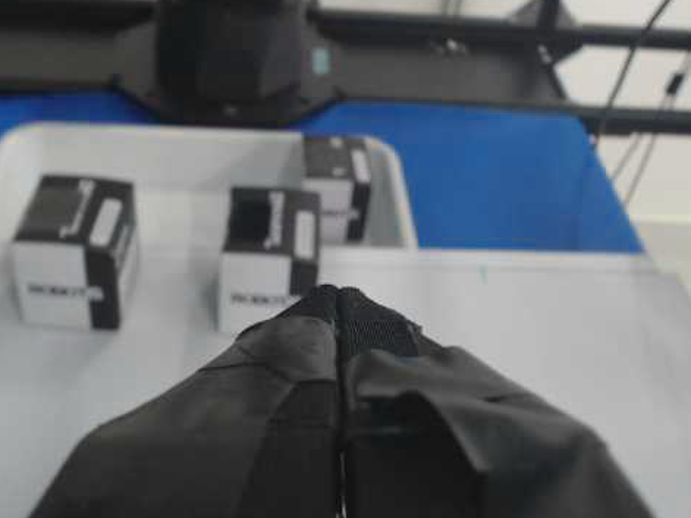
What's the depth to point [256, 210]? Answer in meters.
around 0.473 m
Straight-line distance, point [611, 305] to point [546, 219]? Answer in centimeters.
around 19.0 cm
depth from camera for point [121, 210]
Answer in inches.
around 18.3 in
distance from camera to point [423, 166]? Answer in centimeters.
around 75.2 cm
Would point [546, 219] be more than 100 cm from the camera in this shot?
no
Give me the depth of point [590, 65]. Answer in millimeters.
around 1806 mm
